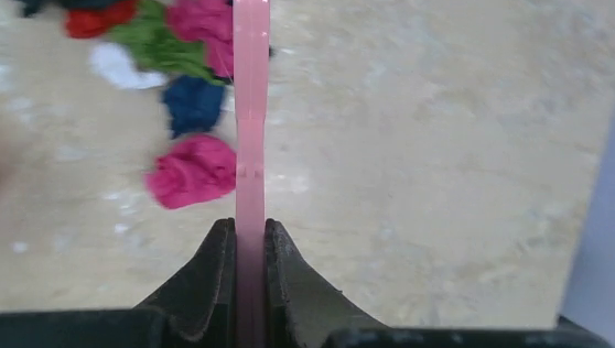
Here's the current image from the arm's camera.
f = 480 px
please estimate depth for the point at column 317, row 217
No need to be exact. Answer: Around 41 cm
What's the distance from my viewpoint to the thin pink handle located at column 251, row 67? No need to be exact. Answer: Around 12 cm
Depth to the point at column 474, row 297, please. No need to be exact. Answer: Around 49 cm
